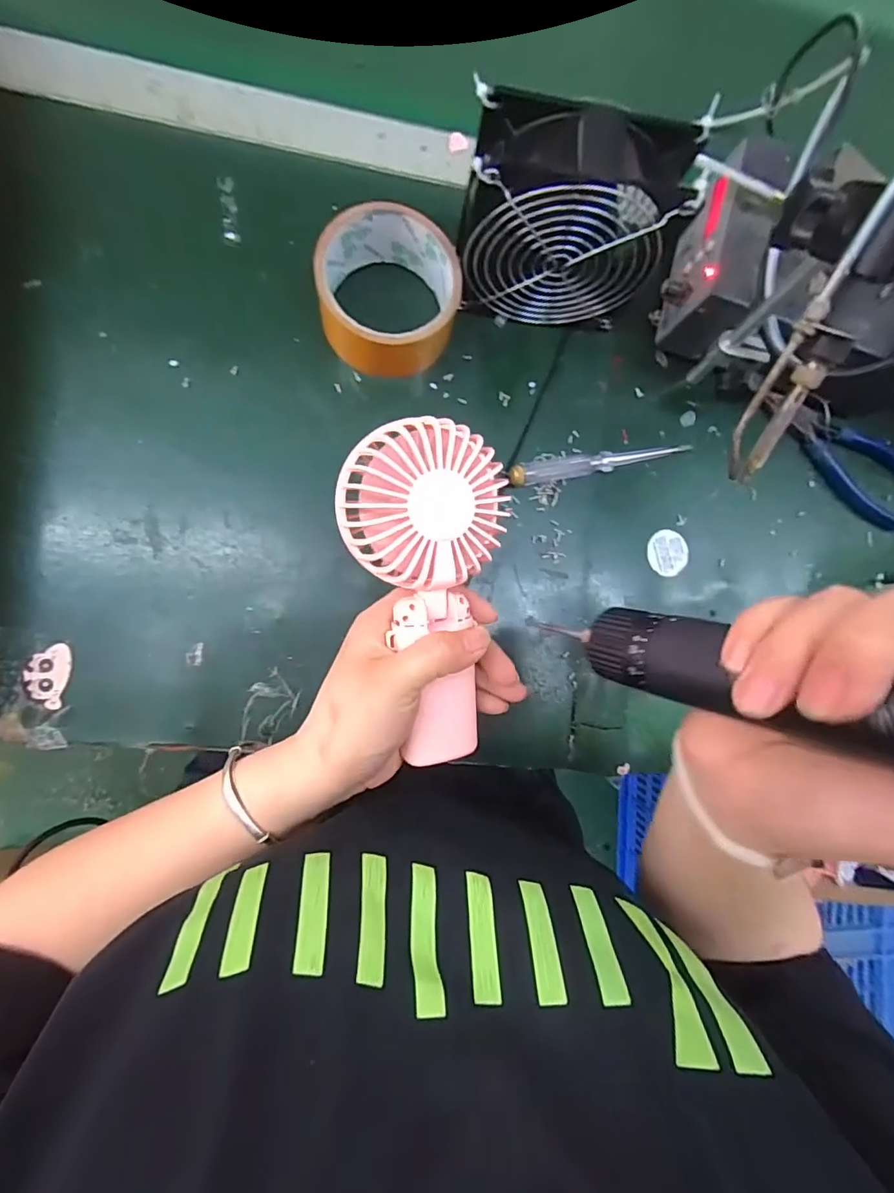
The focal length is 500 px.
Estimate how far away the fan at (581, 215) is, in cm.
31.0
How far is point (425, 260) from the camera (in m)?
0.31
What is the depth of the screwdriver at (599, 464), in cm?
36.4
